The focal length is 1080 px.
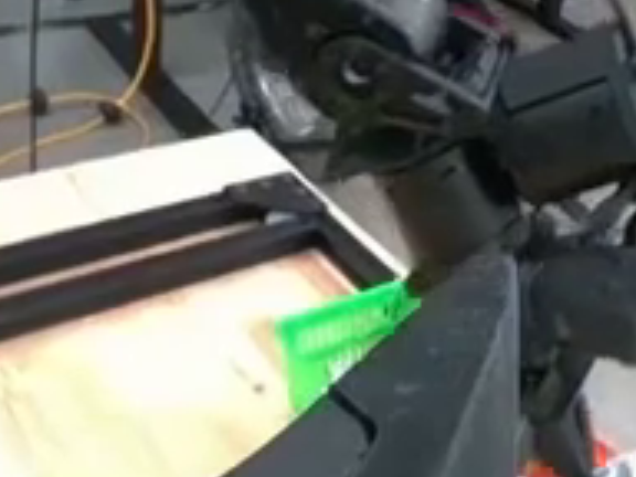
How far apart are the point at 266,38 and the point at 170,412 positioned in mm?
303

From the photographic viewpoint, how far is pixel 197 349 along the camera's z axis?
736 mm

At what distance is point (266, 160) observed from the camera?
0.923 metres

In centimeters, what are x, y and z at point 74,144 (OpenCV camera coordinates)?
(-53.5, -22.2, 255.9)

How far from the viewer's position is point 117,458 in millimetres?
654

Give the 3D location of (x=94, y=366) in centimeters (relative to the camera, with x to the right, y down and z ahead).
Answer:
(-13.3, 7.6, 71.6)

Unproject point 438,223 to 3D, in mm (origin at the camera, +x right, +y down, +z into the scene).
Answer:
(55, -7, 477)

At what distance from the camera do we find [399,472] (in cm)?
6.6

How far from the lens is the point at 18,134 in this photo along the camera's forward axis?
257.3cm

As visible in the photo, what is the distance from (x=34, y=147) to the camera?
8.224ft

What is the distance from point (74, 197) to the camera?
0.862 m

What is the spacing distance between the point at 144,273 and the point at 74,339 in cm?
7.2

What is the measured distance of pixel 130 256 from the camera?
80.4cm

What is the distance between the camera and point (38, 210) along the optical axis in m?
0.843
